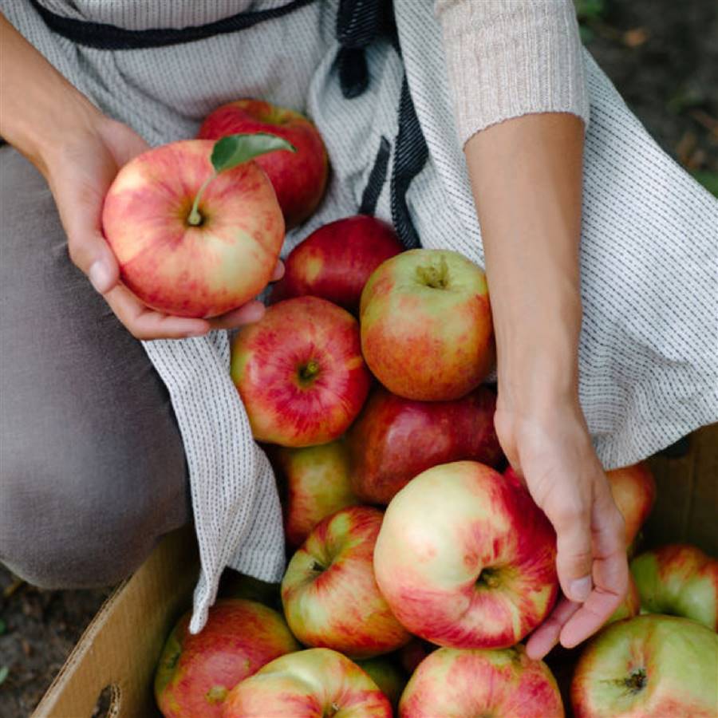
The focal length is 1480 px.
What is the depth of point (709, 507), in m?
0.86
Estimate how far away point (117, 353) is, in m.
0.73
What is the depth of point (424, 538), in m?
0.67
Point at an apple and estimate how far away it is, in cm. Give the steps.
Position in the image: (467, 557)
Opposite edges: (409, 483), (526, 633)
Apparent size = sqrt((526 - 409)^2 + (633 - 483)^2) = 190 px
Actual size ≈ 8.8 cm
Distance from the camera = focal length * actual size / apparent size = 1480 * 8.8 / 190 = 68.5 cm
